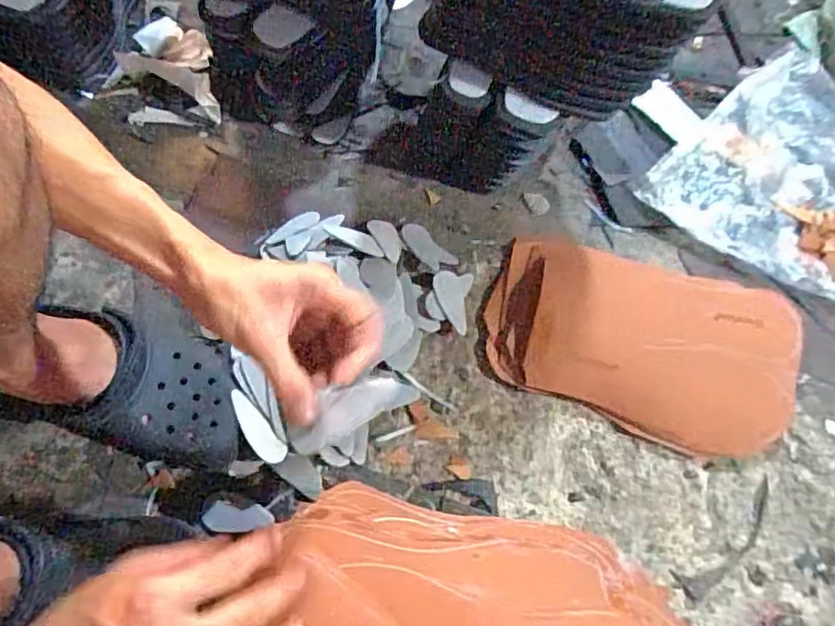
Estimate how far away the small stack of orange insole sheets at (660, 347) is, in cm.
60.8
